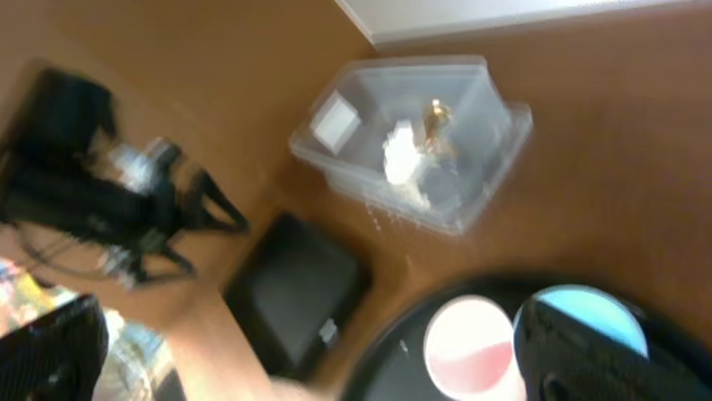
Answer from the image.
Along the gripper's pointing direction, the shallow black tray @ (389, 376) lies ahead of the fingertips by 25.3 centimetres.
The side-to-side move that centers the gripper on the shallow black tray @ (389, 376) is 8.6 centimetres to the right.
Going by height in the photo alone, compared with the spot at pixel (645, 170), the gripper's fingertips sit lower.
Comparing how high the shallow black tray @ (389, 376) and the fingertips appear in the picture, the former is lower.
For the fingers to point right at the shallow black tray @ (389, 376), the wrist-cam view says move down.
